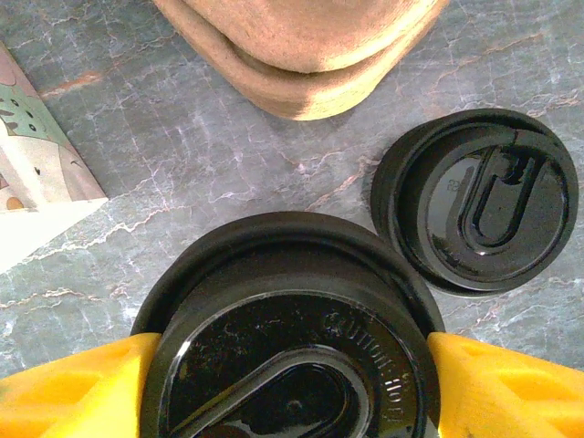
Prompt: If the gripper's fingertips are the origin and the axes are the camera's (x forward, y right, z up), what are the brown pulp cup carrier's coordinates in inches?
Response: (0.3, 0.1, 3.1)

Prompt: In the camera's frame, with x forward, y right, z up, what is the (x, y, z) position of the black lid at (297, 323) in inches?
Response: (3.2, 0.0, -1.0)

